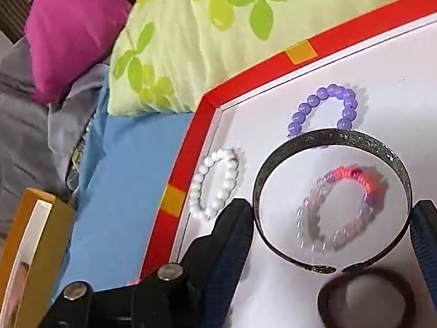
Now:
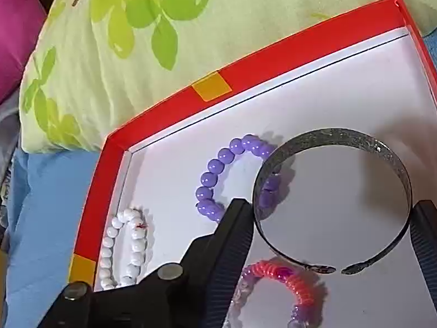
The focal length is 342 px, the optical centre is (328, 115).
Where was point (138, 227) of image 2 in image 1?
[232, 160]
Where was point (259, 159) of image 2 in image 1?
[341, 102]
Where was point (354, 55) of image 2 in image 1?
[414, 30]
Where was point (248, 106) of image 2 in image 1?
[332, 67]
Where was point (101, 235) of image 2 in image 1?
[192, 172]
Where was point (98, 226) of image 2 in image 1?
[191, 165]
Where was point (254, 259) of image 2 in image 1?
[334, 169]
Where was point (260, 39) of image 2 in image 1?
[342, 16]
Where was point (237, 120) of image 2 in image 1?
[323, 76]
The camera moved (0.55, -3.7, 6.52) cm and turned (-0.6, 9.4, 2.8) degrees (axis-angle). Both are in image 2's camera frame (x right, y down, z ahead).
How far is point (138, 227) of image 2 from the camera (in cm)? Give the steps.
In image 1: (232, 160)
Lens distortion: too large to triangulate
Estimated depth ≈ 20.2 cm
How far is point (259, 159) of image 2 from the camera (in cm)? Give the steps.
In image 1: (341, 102)
Lens distortion: small
Corrected for the turn = (341, 102) rotated by (0.6, -9.4, -2.8) degrees = (284, 99)
Shift in y = 99 - 159 = -60 px
Pixels from centre = 99 - 115 = -16 px
Depth = (focal length × move down - pixels from centre × move ahead) / shift = (342 × (-3.7) - (-16) × 6.52) / (-60) = (-1265.4 - (-104.32)) / (-60) = -1161.08 / (-60) = 19.4 cm
